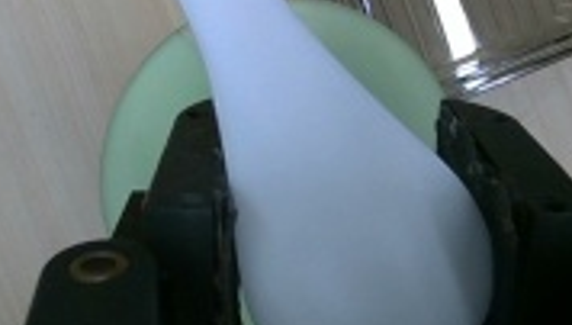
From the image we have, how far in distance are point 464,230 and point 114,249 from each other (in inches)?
1.65

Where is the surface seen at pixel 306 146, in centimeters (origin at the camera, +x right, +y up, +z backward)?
(0.3, 0.2, -9.0)

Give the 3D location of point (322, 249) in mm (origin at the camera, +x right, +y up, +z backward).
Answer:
(4, -10, -86)

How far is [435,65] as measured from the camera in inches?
13.35

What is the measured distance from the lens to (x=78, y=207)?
32.4cm

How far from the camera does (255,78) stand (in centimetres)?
9.4

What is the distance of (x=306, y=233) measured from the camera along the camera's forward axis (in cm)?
8.7

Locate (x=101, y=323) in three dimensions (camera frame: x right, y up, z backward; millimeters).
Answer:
(-16, -14, -63)

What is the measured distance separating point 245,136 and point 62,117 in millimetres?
248

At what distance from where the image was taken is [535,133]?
0.345m

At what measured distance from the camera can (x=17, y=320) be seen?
32.6 centimetres

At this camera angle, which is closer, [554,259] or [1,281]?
[554,259]

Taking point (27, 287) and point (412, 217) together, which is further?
point (27, 287)

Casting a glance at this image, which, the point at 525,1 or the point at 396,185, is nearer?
the point at 396,185

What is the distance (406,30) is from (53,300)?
291mm

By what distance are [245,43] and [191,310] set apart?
0.037m

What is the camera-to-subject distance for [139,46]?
0.320 m

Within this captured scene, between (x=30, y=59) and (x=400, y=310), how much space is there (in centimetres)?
27.2

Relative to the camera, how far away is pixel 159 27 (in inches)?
12.59

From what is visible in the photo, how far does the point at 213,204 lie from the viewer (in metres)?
0.078
